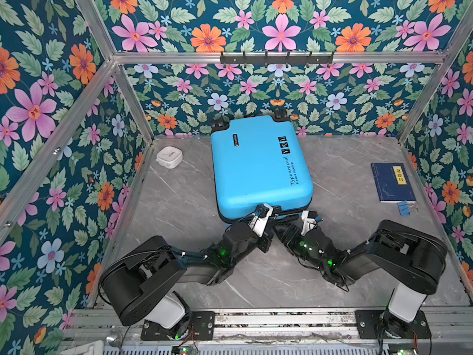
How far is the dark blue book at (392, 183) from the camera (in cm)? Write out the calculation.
True size ≈ 13.7 cm
Opposite edges: (376, 187), (409, 179)
Size in pixels = √((409 − 376)² + (187 − 179)²) = 34 px
Focal length ≈ 260 px
Depth = focal length × true size / size in pixels = 260 × 13.7 / 34 = 104.8 cm
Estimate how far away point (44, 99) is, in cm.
68.3
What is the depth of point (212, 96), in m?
1.092
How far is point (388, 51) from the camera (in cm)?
94.0
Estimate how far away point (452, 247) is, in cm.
95.0
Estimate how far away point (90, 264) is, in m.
0.858
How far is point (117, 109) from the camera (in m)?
1.022
